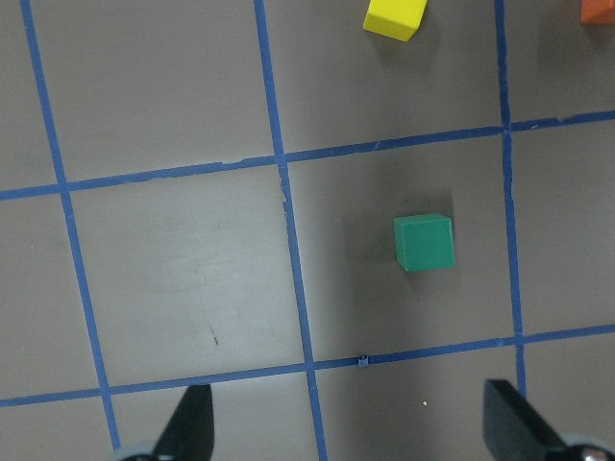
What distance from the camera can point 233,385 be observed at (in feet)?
1.697

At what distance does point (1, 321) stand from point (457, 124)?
554 millimetres

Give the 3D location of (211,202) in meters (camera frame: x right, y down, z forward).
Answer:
(-0.107, -0.033, 0.485)

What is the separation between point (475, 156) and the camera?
477mm

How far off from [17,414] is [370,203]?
0.482 metres

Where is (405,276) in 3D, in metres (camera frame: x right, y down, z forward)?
(0.107, 0.049, 0.497)

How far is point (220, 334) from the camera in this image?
1.667 ft

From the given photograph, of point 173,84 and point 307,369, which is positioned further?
point 307,369

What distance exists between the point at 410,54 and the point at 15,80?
1.360 ft

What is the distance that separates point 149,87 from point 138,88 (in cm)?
1.1

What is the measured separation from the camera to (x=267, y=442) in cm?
52.8

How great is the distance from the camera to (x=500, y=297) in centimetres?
50.0

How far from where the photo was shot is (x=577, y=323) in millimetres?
504

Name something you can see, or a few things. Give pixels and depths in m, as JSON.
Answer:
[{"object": "green block", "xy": [424, 241], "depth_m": 0.439}]

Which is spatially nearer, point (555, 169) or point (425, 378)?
point (555, 169)

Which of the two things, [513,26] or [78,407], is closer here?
[513,26]

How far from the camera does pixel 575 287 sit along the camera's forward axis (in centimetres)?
49.8

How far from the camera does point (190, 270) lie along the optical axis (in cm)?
49.7
